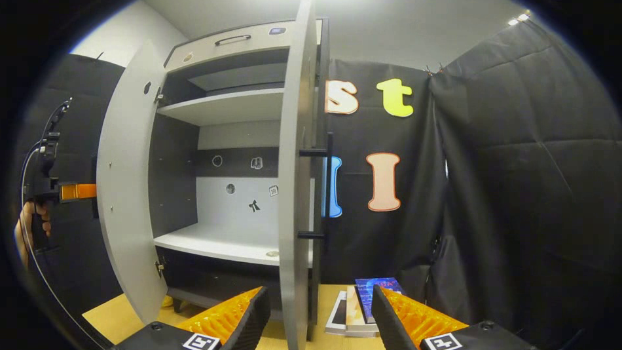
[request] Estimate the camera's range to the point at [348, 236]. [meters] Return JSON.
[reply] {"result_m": 0.94}
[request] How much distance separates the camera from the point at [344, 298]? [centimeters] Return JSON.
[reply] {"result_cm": 68}
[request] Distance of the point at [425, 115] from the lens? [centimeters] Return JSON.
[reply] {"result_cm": 97}
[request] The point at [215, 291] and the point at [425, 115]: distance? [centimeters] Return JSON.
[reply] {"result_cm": 129}
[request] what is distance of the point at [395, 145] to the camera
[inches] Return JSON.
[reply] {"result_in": 38}
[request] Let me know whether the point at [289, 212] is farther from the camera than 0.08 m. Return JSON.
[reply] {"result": true}
